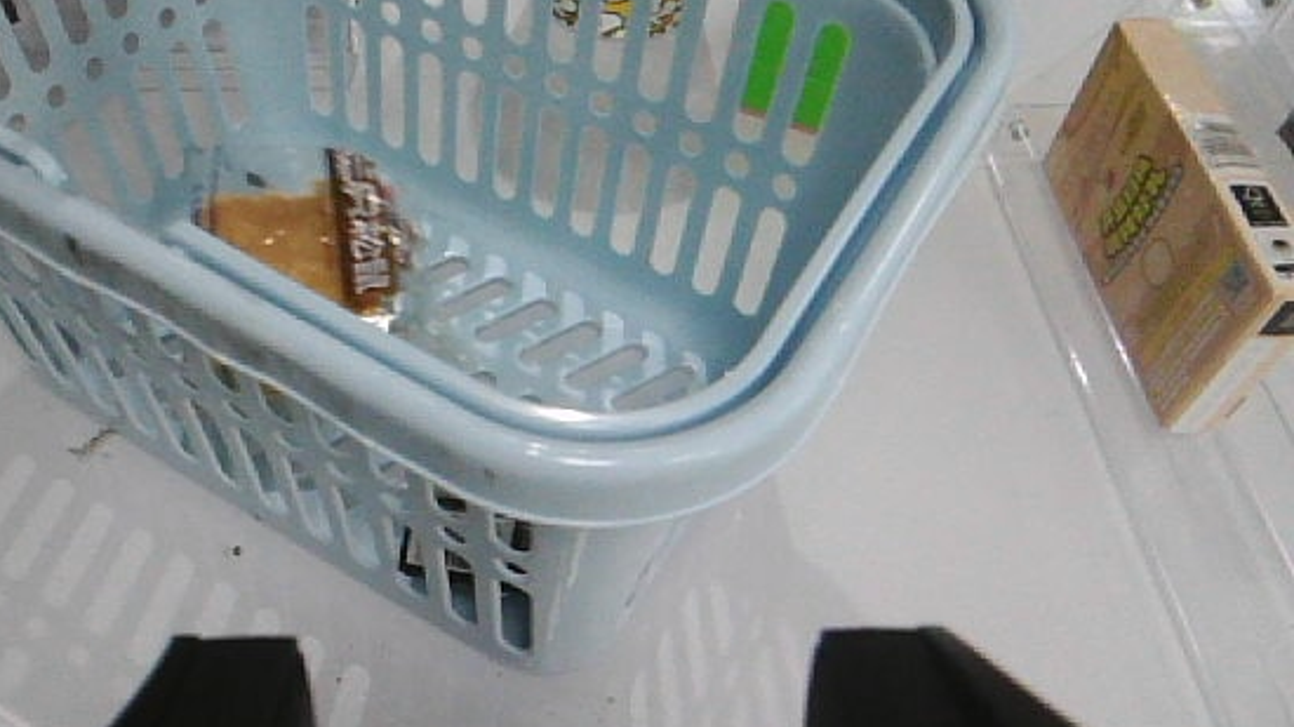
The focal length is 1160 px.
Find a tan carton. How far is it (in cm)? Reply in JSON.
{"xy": [1170, 208], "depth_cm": 45.2}
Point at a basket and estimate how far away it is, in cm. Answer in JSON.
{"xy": [669, 109], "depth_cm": 41.3}
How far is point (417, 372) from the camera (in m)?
0.236
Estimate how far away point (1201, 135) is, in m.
0.443
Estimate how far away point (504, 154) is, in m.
0.483
